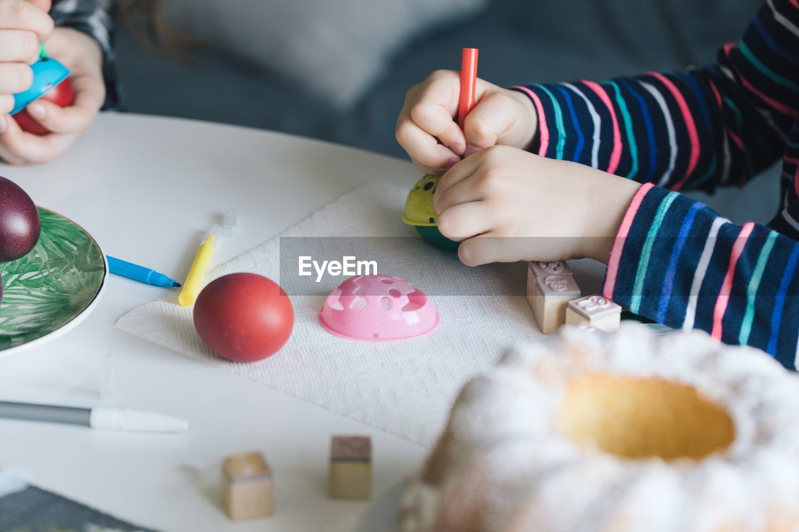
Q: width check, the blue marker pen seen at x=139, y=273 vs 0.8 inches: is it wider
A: No.
